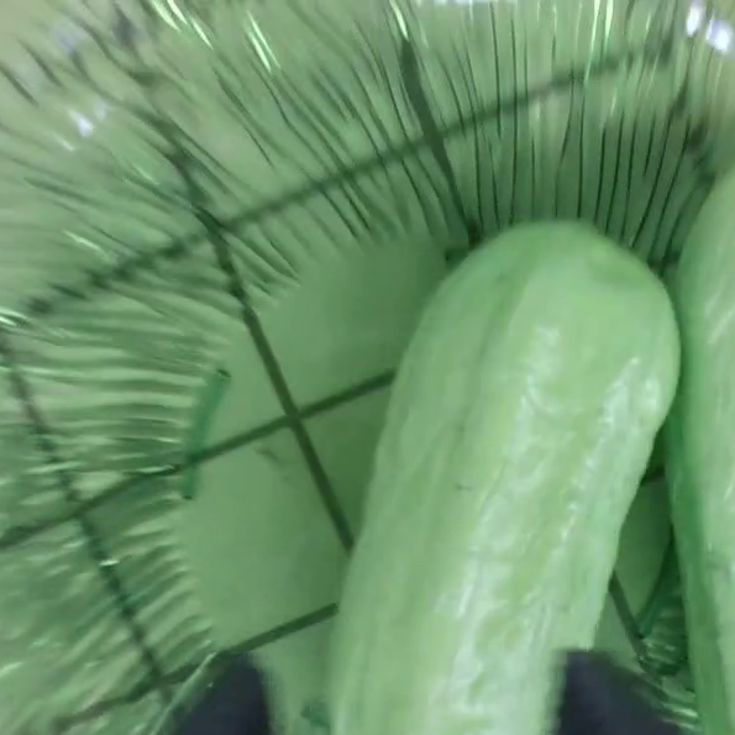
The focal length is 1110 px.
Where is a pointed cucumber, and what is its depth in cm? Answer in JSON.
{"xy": [500, 533], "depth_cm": 18.3}
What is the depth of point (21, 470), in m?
0.22
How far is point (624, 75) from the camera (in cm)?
21.4
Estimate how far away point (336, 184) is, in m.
0.21
